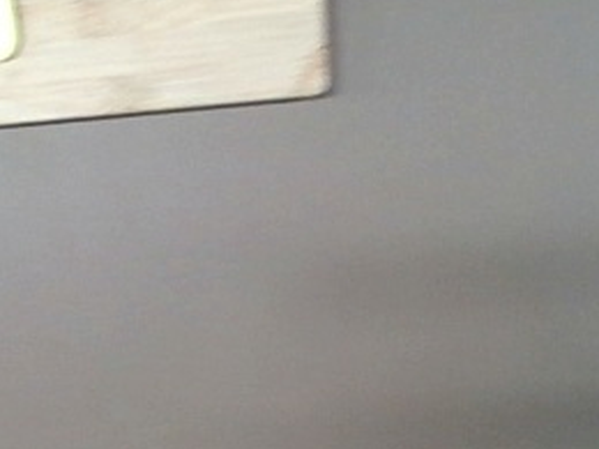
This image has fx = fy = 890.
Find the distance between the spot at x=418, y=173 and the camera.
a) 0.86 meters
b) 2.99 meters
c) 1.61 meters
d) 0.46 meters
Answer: d
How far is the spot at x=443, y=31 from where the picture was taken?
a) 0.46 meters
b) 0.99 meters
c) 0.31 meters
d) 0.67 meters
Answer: a
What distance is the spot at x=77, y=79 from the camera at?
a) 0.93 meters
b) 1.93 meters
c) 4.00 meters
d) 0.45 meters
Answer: d
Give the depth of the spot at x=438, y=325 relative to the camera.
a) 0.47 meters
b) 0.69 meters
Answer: a
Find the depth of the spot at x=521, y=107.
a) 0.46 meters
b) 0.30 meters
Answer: a
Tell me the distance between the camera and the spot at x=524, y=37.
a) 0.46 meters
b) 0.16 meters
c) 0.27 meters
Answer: a
